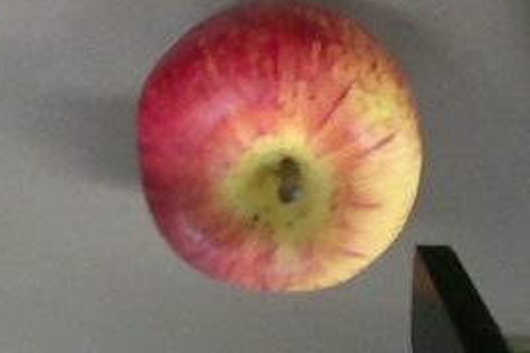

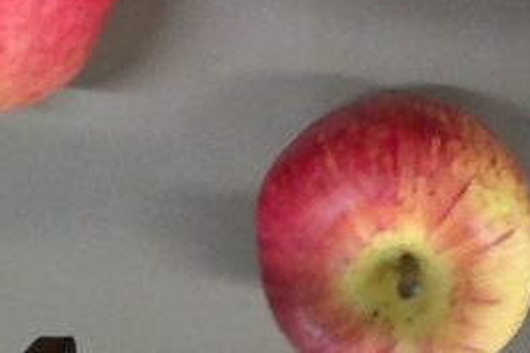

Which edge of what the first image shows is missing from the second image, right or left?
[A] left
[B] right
[B] right
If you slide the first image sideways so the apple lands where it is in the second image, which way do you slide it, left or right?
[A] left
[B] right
[B] right
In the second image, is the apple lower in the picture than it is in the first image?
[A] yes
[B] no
[A] yes
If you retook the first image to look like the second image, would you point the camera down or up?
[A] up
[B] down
[A] up
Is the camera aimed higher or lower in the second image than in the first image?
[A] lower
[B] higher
[B] higher
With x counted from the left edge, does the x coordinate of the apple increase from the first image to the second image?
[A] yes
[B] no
[A] yes
